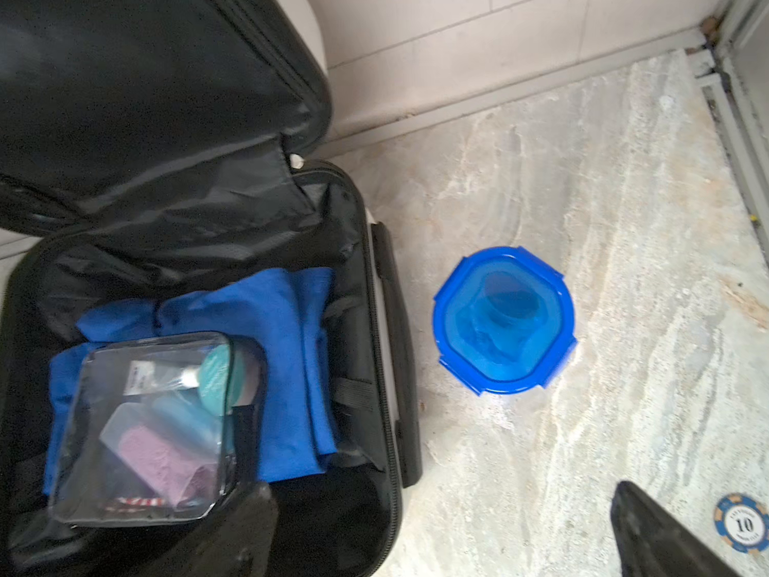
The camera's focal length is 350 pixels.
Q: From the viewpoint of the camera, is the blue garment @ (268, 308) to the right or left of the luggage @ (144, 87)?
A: Right.
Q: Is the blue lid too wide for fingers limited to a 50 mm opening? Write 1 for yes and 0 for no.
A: 1
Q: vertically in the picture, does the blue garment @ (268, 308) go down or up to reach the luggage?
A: Up.
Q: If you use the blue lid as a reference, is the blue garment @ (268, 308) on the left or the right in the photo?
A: Left.
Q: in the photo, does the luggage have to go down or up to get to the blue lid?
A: Down.
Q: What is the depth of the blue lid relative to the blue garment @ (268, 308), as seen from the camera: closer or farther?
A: Closer.
